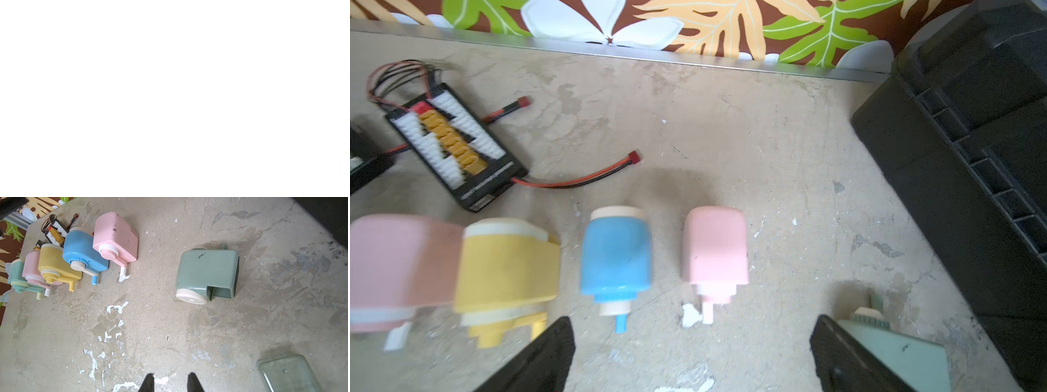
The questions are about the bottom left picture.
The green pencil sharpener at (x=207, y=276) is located 5.1 inches from the end effector's fingertips.
